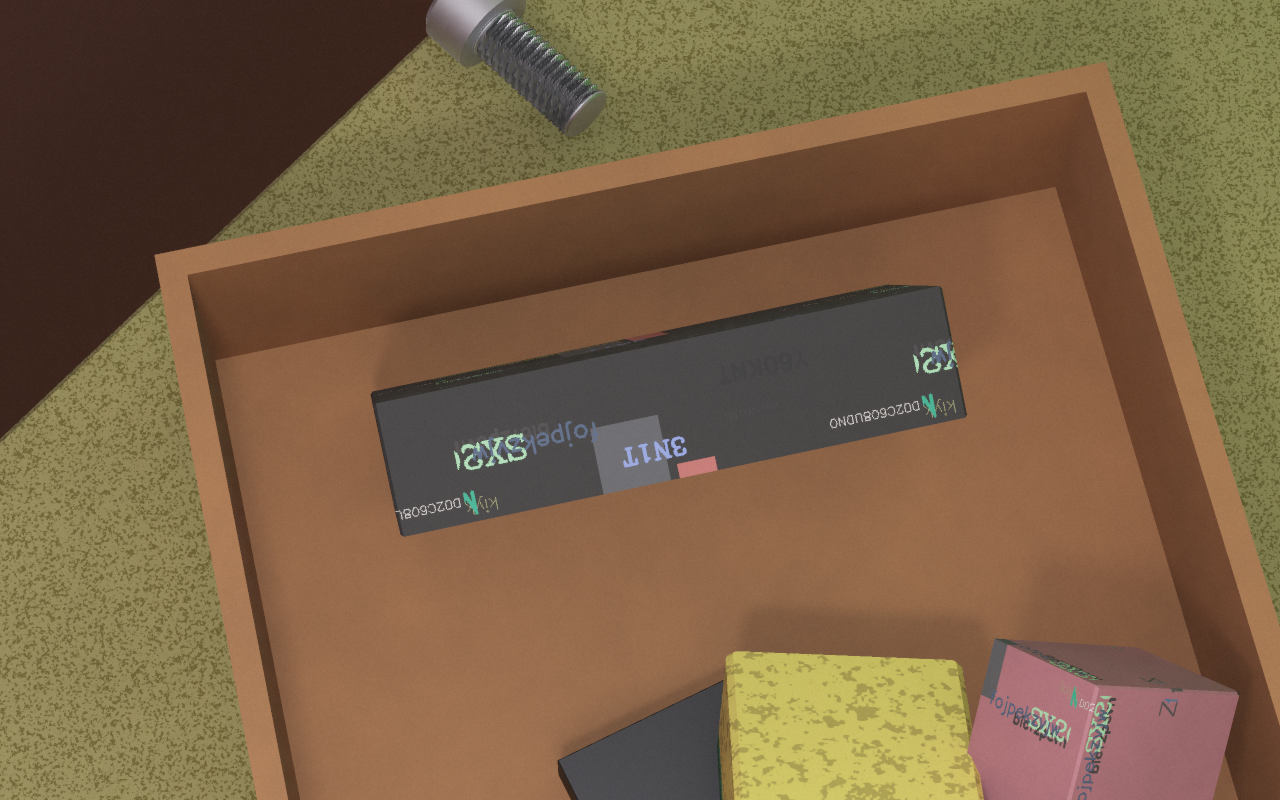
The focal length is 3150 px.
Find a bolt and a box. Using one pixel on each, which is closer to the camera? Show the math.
Bolt: at (516, 58), depth ≈ 103.9 cm
Box: at (667, 405), depth ≈ 92.0 cm
Depths: 92.0 < 103.9
Answer: box
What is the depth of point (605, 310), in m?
1.029
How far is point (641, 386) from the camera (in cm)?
91.9
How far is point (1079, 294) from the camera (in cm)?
103.3
